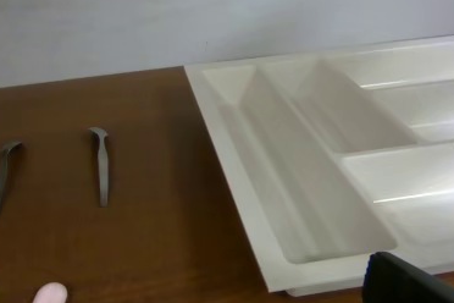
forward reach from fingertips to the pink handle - 5.1 inches.
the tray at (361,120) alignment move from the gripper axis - 7.5 inches right, 3.7 inches down.
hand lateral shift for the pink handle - 3.5 inches left.
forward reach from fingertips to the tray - 12.1 inches.
